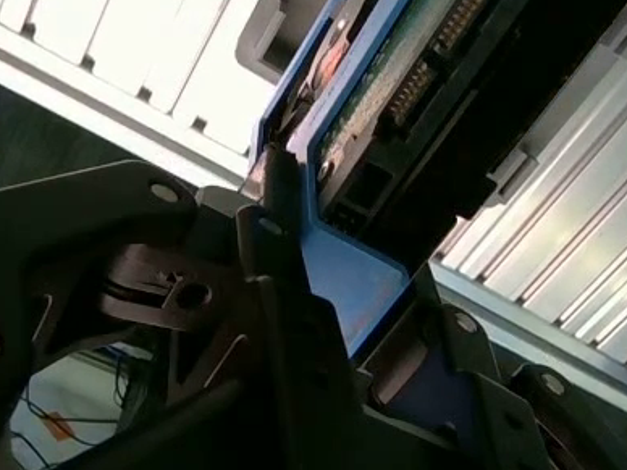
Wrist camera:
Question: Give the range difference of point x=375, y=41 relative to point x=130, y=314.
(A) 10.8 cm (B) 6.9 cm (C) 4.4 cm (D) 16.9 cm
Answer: C

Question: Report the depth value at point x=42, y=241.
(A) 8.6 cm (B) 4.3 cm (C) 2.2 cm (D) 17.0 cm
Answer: A

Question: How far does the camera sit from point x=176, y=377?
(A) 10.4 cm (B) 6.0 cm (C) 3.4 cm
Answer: A

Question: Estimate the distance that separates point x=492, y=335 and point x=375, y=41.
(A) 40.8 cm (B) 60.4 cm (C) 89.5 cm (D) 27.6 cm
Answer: A

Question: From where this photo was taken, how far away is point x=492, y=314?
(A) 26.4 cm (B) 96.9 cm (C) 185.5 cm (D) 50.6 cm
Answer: D

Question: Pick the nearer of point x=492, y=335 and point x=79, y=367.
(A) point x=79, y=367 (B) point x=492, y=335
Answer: B

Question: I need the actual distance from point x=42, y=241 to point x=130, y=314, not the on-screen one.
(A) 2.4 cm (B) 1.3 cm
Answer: A

